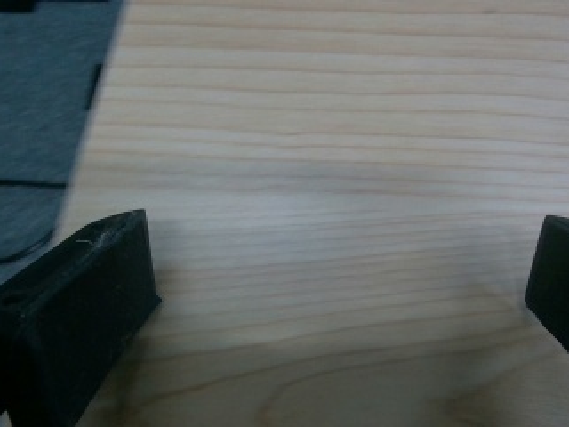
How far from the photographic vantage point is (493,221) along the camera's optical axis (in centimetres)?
10.6

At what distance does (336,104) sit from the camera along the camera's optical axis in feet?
0.407

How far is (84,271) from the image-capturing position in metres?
0.066

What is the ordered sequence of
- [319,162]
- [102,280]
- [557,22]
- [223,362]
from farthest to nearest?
1. [557,22]
2. [319,162]
3. [223,362]
4. [102,280]

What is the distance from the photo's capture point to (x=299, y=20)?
0.459ft

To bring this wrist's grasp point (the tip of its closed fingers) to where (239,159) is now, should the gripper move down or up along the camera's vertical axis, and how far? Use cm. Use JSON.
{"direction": "up", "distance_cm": 2.4}

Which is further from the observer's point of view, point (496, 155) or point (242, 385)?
point (496, 155)

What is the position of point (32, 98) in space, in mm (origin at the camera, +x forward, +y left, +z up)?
(748, 473, 217)

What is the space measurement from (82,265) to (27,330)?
0.014 m

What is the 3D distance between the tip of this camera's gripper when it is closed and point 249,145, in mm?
39

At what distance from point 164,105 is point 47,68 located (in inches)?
32.36

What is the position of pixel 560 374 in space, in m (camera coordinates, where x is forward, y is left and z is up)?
(0.089, -0.067, -0.039)

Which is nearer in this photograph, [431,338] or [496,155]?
[431,338]

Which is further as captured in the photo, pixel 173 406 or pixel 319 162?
pixel 319 162

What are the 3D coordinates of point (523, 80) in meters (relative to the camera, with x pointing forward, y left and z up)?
(0.128, -0.082, 0.046)

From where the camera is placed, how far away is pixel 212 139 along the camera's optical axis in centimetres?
11.9

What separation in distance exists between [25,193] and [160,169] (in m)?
0.688

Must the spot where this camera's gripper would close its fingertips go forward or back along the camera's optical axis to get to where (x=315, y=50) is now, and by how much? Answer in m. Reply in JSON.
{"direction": "forward", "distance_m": 0.021}

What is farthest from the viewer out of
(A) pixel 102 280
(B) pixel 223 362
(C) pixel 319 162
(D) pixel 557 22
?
(D) pixel 557 22

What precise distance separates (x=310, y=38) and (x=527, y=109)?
0.254 ft

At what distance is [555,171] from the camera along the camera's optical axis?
0.113 metres

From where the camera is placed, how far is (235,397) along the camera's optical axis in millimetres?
89

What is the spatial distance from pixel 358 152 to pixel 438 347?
5.9cm

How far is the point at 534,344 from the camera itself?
9.2 cm

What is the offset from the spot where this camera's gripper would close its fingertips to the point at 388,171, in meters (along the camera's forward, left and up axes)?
(0.001, -0.016, 0.020)

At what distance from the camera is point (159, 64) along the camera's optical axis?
0.429 feet

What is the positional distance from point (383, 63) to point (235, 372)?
108mm
